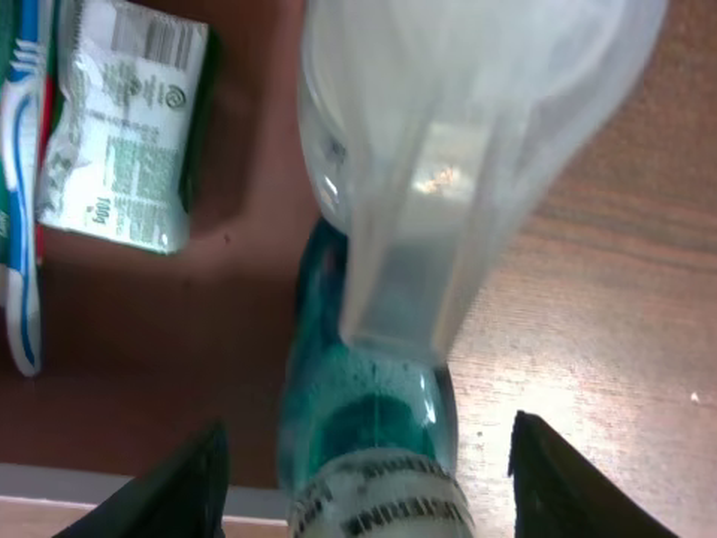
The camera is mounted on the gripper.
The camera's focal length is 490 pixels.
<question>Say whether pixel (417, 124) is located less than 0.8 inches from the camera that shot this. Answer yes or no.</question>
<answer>no</answer>
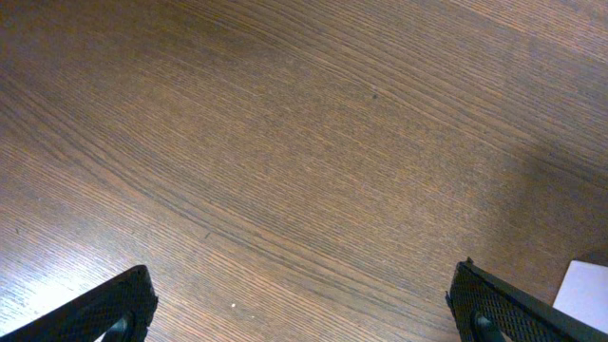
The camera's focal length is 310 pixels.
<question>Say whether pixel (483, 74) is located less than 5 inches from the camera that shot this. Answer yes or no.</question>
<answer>no</answer>
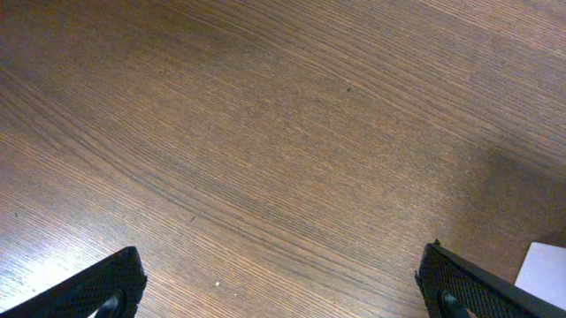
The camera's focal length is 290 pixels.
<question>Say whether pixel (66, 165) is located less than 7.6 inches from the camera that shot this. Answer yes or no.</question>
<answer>no</answer>
